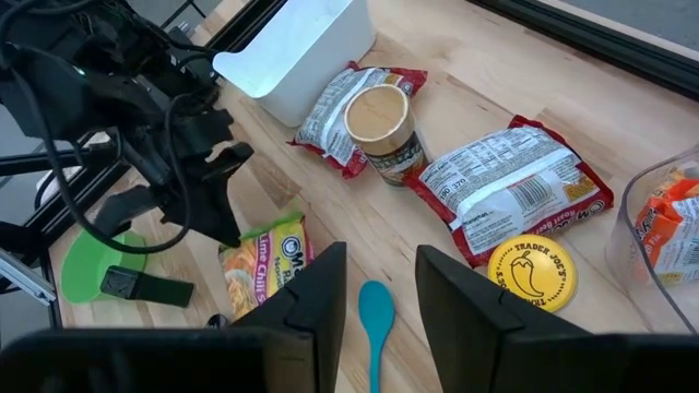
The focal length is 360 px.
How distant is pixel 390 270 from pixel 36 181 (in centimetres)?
75.5

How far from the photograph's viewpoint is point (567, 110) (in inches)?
13.97

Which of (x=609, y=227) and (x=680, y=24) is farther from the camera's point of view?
(x=680, y=24)

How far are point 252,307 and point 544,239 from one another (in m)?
0.276

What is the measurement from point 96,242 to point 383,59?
491mm

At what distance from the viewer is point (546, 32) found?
1.282 feet

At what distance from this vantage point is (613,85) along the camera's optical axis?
1.137 feet

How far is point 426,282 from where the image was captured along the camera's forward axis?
0.298 ft

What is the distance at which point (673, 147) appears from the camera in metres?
0.308

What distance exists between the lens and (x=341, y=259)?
9.2 centimetres

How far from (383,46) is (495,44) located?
5.67 inches

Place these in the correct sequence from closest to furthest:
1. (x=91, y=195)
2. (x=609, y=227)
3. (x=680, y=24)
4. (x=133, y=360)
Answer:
(x=133, y=360), (x=609, y=227), (x=680, y=24), (x=91, y=195)

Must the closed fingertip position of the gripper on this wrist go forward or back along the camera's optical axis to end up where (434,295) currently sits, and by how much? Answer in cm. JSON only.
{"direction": "back", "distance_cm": 2.3}

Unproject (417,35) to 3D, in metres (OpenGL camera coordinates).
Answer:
(0.089, 0.216, -0.467)

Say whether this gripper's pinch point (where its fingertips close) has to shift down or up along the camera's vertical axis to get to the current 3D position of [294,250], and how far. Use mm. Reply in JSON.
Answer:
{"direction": "down", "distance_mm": 34}

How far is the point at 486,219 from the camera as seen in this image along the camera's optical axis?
0.293 meters

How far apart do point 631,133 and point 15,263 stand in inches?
32.34

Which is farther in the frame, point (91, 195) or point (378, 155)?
point (91, 195)

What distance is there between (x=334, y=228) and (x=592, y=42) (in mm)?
329

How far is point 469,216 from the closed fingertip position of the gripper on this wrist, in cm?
20.7

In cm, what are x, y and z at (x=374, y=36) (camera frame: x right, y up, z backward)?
(3.2, 22.1, -48.0)

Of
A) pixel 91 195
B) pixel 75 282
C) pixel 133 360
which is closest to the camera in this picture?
pixel 133 360

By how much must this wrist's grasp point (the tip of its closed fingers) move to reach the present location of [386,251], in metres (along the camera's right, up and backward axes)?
(0.027, -0.037, -0.264)

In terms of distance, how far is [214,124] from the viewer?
0.340m

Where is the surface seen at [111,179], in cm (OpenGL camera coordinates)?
(-40.7, 3.3, -60.1)

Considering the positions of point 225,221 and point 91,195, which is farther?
point 91,195

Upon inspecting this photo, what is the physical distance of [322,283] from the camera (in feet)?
0.250
